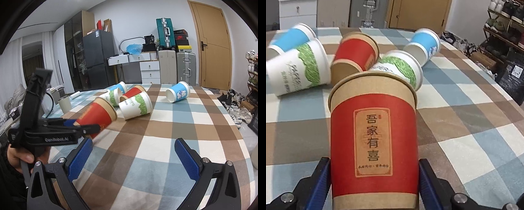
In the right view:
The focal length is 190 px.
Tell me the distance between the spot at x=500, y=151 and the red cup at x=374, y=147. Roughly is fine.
about 29 cm
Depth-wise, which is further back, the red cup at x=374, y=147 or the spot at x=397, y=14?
the spot at x=397, y=14
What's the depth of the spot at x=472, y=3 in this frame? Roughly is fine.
about 239 cm
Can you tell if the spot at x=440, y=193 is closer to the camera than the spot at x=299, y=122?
yes
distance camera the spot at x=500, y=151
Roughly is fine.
about 30 cm
